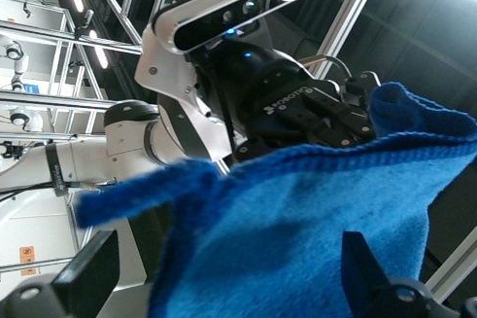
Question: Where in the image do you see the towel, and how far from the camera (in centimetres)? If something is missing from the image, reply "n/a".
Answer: column 300, row 243, 14.0 centimeters

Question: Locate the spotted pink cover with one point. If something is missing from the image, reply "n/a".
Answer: n/a

